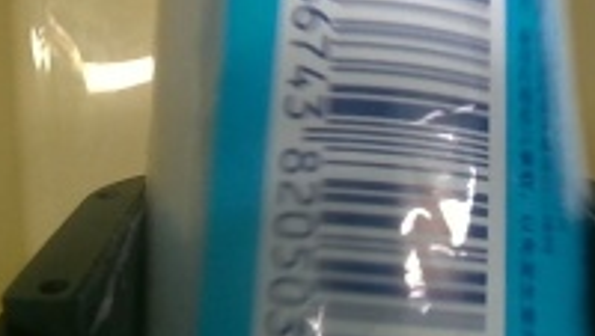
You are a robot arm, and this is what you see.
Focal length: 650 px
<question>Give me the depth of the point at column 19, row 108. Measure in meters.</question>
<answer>0.248 m</answer>
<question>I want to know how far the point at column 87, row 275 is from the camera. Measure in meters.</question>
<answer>0.072 m</answer>
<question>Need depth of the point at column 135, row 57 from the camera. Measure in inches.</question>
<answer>10.1 in</answer>
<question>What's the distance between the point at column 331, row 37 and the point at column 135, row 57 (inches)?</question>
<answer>7.9 in</answer>
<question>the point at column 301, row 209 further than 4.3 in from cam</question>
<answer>no</answer>
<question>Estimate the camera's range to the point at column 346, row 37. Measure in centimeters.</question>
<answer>6.9 cm</answer>
